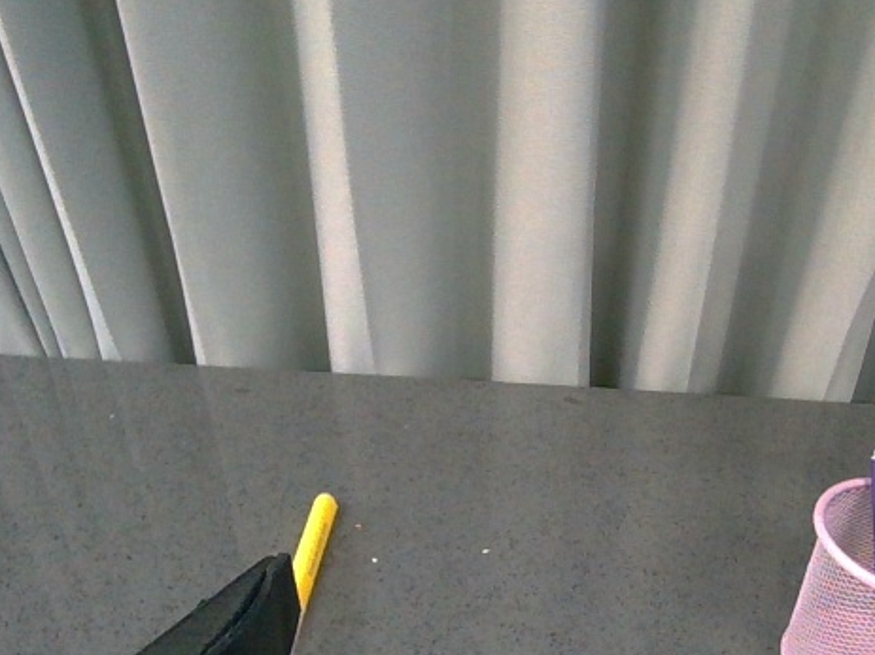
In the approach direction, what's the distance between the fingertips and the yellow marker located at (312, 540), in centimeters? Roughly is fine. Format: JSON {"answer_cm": 29}
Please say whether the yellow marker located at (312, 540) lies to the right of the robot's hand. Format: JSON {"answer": false}
